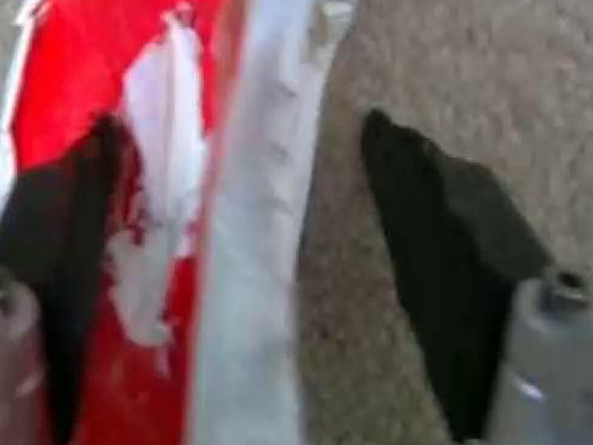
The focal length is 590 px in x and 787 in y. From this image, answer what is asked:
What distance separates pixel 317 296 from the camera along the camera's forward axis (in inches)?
4.93

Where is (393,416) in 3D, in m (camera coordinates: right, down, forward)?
(0.018, 0.028, 0.123)

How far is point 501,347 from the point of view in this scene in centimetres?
9.1

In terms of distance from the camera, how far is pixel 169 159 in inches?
4.60

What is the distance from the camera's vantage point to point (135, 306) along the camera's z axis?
11.5 cm

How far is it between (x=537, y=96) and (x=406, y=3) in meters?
0.029

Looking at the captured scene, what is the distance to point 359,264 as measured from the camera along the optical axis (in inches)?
4.95

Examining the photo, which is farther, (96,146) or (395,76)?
(395,76)

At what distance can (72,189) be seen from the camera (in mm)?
92

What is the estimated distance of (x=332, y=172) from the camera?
12.7 centimetres

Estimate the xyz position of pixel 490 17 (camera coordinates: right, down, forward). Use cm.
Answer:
(3.9, -3.2, 12.8)

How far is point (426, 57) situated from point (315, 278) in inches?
1.62

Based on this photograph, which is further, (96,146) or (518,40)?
(518,40)

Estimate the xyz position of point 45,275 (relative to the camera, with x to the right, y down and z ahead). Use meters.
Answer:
(-0.035, 0.006, 0.079)

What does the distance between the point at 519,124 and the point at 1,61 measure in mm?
113

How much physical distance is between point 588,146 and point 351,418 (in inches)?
2.42

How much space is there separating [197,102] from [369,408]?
5.7 cm

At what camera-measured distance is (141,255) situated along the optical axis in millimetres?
116

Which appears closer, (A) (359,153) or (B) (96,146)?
(B) (96,146)

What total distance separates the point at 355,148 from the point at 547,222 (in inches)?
1.49

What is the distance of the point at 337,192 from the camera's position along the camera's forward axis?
0.415 ft
